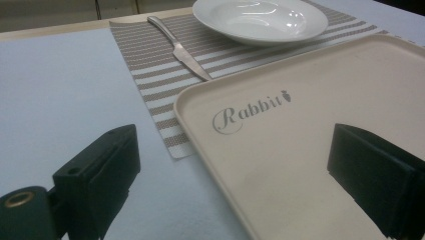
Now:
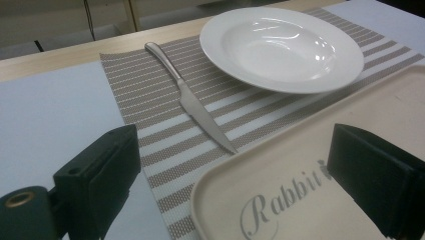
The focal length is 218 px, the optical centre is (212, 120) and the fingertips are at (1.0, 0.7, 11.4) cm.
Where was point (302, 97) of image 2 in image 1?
[274, 55]
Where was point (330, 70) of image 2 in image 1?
[299, 32]
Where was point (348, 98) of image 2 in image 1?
[313, 51]
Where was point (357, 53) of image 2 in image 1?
[323, 18]
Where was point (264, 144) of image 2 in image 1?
[237, 76]
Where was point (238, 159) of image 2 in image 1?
[215, 84]
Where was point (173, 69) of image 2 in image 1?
[170, 34]
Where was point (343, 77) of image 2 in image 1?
[309, 33]
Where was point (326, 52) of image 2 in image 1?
[298, 20]
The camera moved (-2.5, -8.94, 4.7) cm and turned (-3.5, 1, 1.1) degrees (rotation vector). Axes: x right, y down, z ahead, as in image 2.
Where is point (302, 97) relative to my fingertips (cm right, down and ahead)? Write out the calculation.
In image 1: (274, 55)
Lens distortion: small
Corrected for the turn = (274, 55) rotated by (3.5, -1, -1.1) degrees = (270, 39)
Shift in y = 39 - 97 = -58 px
Pixels from centre = 39 - 120 = -81 px
Depth = (focal length · move down - pixels from centre · move ahead) / shift = (218 · (-8.94) - (-81) · 4.7) / (-58) = (-1948.92 - (-380.7)) / (-58) = -1568.22 / (-58) = 27.0 cm
Right of the camera = (x - centre x) · depth / focal length = (302 - 212) · 27.0 / 218 = 11.1 cm
Down from the camera = (y - centre y) · depth / focal length = (97 - 120) · 27.0 / 218 = -2.8 cm
From the fingertips = (right, down, depth) - fingertips = (11.1, -2.8, 27.0) - (1.0, 0.7, 11.4) = (10.1, -3.5, 15.6) cm
Between the fingers? no
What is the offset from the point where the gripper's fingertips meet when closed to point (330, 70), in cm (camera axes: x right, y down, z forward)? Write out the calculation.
In image 1: (299, 32)
Lens distortion: small
Corrected for the turn = (299, 32) rotated by (3.5, -1, -1.1) degrees = (295, 15)
Shift in y = 15 - 70 = -55 px
Pixels from centre = 15 - 120 = -105 px
Depth = (focal length · move down - pixels from centre · move ahead) / shift = (218 · (-8.94) - (-105) · 4.7) / (-55) = (-1948.92 - (-493.5)) / (-55) = -1455.42 / (-55) = 26.5 cm
Right of the camera = (x - centre x) · depth / focal length = (330 - 212) · 26.5 / 218 = 14.3 cm
Down from the camera = (y - centre y) · depth / focal length = (70 - 120) · 26.5 / 218 = -6.1 cm
From the fingertips = (right, down, depth) - fingertips = (14.3, -6.1, 26.5) - (1.0, 0.7, 11.4) = (13.3, -6.8, 15.1) cm
Between the fingers? no
